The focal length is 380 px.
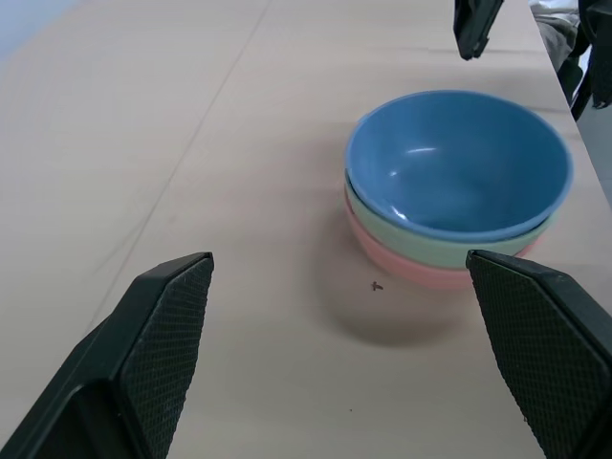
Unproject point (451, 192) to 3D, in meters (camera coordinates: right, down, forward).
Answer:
(0.114, -0.030, 0.296)

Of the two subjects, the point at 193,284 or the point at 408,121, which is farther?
the point at 408,121

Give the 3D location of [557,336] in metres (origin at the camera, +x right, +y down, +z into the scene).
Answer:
(0.045, 0.019, 0.067)

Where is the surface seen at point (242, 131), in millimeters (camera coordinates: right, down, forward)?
(-70, -110, 414)

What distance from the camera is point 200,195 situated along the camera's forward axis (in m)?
0.358

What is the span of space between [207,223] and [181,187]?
0.195ft

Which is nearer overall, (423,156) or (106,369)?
(106,369)

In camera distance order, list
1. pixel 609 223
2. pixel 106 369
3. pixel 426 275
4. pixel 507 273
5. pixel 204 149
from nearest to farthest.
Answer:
pixel 106 369 → pixel 507 273 → pixel 426 275 → pixel 609 223 → pixel 204 149

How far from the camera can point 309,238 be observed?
0.309 meters

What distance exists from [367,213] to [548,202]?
11.1 centimetres

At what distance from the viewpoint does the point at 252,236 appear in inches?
12.55

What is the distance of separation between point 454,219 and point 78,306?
0.991 ft

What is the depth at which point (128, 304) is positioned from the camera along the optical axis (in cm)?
6.9

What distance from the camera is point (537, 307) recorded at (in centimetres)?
7.2

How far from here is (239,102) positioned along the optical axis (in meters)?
0.450

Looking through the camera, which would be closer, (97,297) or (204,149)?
(97,297)

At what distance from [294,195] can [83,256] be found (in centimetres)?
19.2

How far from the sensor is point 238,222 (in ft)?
1.087

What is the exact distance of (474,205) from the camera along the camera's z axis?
28.6 cm

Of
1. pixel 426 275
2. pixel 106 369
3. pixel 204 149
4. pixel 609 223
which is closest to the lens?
pixel 106 369

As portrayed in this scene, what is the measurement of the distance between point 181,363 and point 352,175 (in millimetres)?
183

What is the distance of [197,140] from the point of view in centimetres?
41.3

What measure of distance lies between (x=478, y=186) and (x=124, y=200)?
1.046 feet
